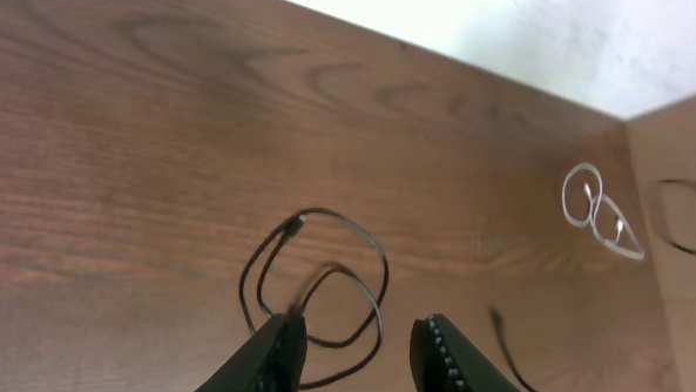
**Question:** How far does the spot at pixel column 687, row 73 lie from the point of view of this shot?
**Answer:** 27.4 in

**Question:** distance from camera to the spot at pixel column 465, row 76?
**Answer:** 24.9 in

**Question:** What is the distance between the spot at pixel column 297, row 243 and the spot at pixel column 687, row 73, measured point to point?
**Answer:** 31.5 in

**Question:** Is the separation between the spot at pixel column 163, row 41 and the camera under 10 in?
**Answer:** nope

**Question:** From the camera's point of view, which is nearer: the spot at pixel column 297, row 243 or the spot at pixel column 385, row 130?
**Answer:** the spot at pixel column 297, row 243

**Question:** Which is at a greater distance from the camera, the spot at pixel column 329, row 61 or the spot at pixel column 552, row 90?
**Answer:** the spot at pixel column 552, row 90

